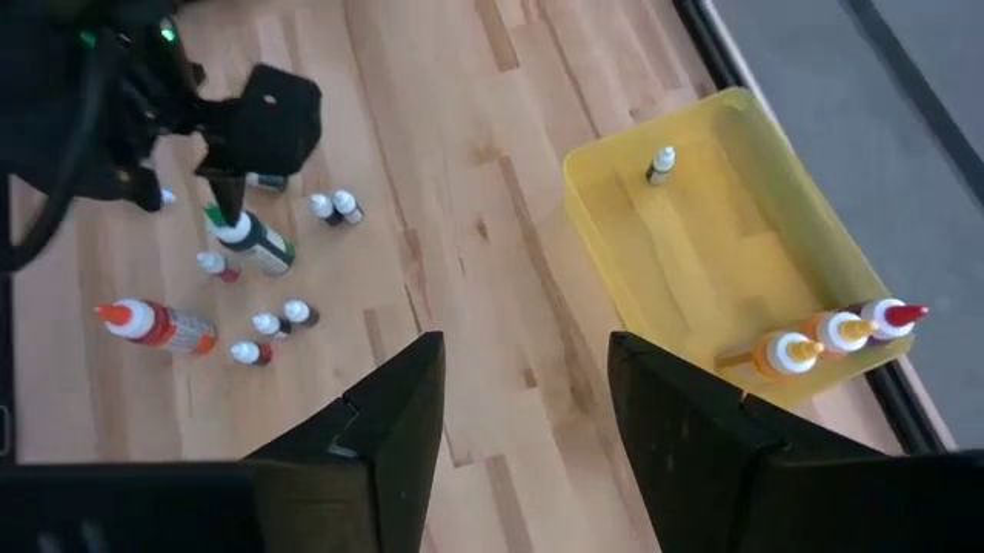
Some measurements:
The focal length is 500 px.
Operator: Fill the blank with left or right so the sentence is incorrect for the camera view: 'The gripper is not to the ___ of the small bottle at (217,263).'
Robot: right
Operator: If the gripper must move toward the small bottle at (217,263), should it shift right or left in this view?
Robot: left
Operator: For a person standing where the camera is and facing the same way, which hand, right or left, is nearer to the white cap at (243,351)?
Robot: left
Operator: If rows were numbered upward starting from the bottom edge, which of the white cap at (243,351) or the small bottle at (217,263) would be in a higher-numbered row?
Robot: the small bottle
